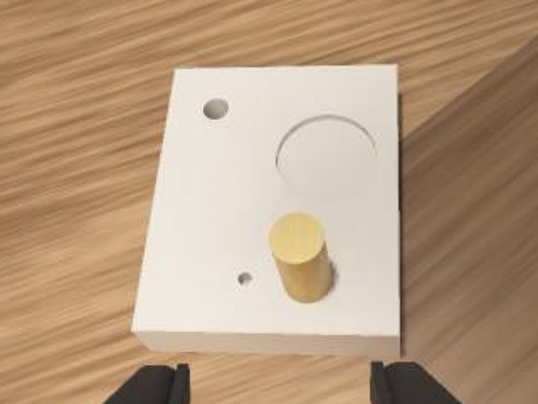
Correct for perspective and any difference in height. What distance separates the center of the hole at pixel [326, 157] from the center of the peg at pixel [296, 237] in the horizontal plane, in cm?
4.6

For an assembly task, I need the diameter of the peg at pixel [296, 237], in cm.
1.6

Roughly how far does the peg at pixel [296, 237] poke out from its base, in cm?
3.3

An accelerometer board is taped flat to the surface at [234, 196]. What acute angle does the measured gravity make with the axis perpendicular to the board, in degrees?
0

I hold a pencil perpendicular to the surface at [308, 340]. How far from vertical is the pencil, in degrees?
89

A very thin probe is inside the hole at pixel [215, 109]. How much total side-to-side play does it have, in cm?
1.0

